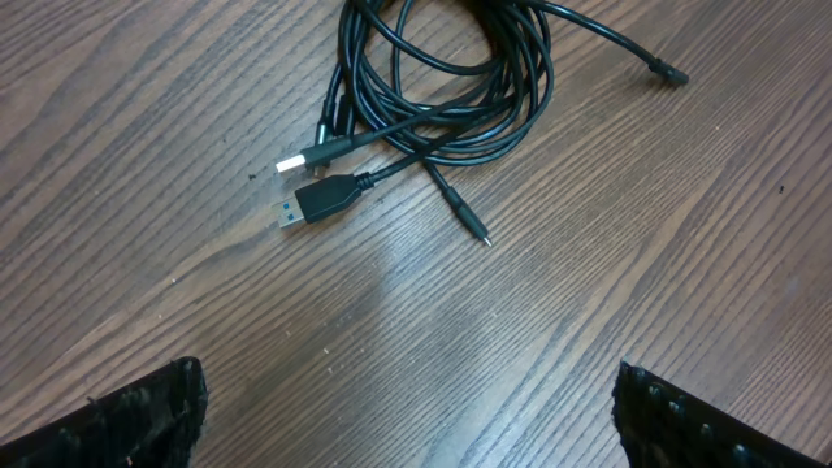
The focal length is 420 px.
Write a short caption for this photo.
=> Coiled black cables on a wooden surface
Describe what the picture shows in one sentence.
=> A bundle of black cables with several connectors, including a USB plug, lies on a brown wood-grain surface, with two dark gripper fingers at the bottom corners.
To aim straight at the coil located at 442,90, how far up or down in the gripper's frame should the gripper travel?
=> The coil located at 442,90 is 0.039 m up.
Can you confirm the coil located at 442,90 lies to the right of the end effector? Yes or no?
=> yes
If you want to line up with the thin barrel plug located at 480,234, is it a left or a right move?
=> My answer: right.
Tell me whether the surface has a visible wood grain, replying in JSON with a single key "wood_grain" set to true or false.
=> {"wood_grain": true}
